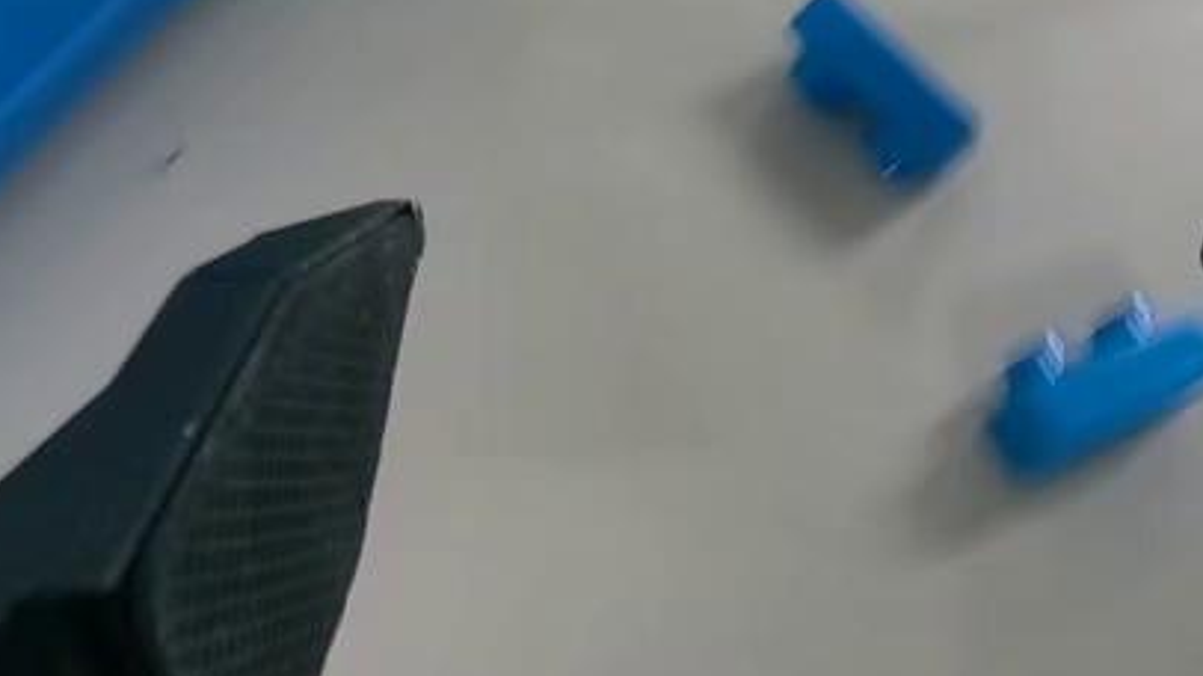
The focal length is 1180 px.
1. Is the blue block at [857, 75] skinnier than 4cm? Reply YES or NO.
YES.
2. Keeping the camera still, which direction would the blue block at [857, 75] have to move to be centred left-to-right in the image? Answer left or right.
Left.
